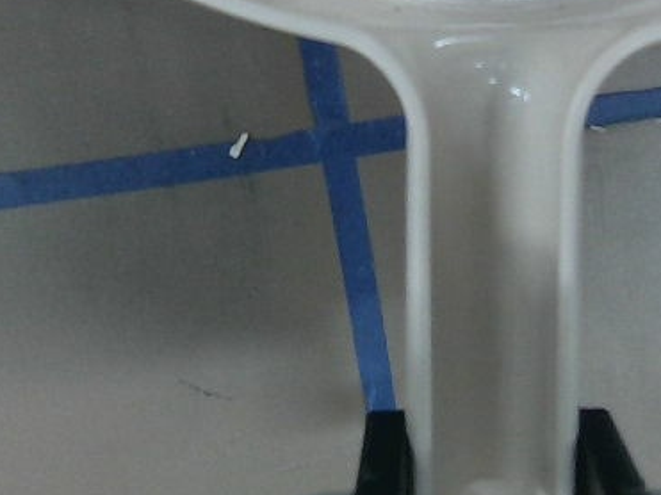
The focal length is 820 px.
distance from camera to the spot at (204, 303) = 25 cm
the spot at (271, 267) distance from lens = 25 cm
the spot at (173, 59) depth from viewpoint = 24 cm
distance the spot at (574, 479) to the spot at (412, 225) = 5 cm
Distance (the spot at (373, 234), the spot at (173, 59)) = 8 cm
the spot at (412, 225) distance from viewpoint = 15 cm
